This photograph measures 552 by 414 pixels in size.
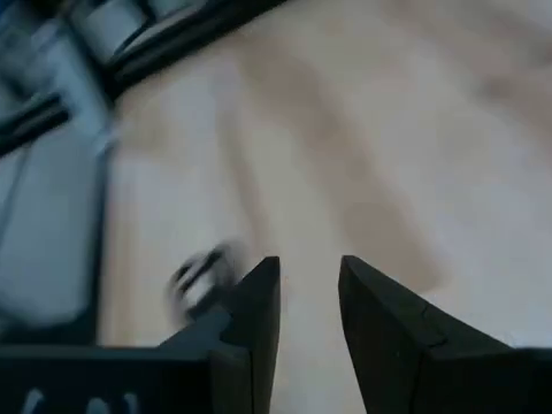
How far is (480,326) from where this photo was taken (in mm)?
184

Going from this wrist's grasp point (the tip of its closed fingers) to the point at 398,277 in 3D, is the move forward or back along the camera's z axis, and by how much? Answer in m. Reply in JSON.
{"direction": "forward", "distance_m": 0.104}

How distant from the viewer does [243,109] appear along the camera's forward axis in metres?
0.367

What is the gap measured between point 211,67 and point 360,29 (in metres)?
0.178

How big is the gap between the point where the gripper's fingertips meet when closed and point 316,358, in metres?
0.116

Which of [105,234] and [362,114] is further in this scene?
[105,234]

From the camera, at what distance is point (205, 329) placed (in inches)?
2.51

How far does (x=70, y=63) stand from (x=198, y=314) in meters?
0.332

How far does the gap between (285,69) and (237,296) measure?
0.342 meters

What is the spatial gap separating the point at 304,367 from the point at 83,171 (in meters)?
0.344

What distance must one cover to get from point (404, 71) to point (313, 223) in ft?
0.518

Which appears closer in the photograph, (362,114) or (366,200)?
(366,200)

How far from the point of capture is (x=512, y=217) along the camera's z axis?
0.208 meters

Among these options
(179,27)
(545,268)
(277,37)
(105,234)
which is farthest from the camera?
(179,27)

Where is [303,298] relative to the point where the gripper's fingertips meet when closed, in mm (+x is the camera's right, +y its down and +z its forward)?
(6, 37, 120)

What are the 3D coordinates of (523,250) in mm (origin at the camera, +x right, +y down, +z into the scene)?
(132, 23, 196)

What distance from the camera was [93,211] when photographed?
0.369 meters

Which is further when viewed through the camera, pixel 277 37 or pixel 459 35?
pixel 277 37

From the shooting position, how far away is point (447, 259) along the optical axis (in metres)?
0.209

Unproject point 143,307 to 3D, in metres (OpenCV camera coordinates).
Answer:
(-0.098, 0.074, 0.273)

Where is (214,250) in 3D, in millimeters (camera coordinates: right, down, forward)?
(-46, 32, 278)

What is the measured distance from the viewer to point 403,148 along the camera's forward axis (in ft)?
0.871

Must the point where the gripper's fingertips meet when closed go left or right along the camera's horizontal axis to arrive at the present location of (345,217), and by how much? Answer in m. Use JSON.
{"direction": "right", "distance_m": 0.037}

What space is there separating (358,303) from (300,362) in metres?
0.138

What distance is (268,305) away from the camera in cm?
7.7

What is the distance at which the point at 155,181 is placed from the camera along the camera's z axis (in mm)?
357

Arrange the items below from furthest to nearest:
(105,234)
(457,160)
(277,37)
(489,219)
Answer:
(277,37) > (105,234) > (457,160) > (489,219)
